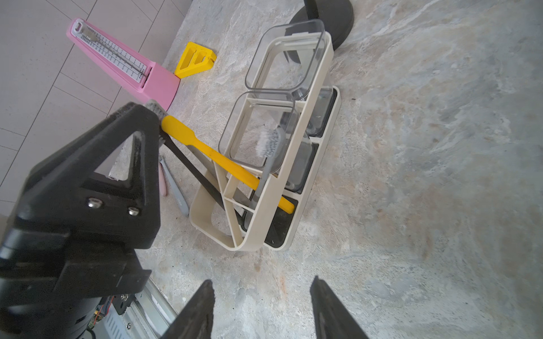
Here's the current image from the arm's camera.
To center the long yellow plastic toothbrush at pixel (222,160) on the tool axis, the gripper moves 3.8 cm to the left and 2.5 cm up.
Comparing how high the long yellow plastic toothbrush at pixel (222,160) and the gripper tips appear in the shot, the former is higher.
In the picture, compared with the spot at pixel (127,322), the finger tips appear higher.
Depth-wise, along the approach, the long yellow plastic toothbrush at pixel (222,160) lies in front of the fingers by 9.9 cm.
